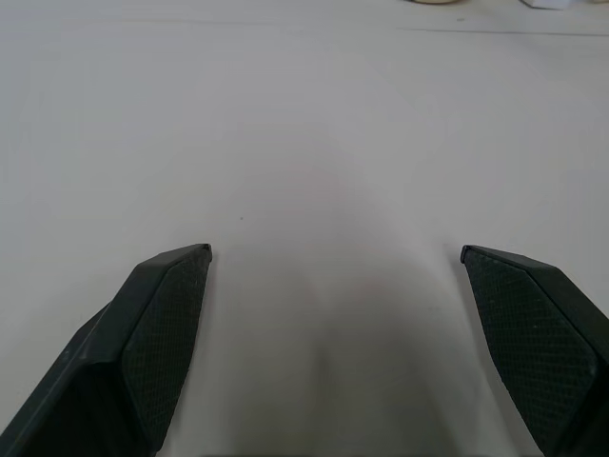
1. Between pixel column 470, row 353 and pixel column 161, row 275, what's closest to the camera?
For pixel column 470, row 353 versus pixel column 161, row 275, closer to the camera is pixel column 161, row 275.
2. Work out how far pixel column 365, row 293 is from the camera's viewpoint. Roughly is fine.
Pixel column 365, row 293 appears at a camera distance of 10 centimetres.
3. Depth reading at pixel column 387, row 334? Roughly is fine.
The z-distance from the camera to pixel column 387, row 334 is 10 centimetres.
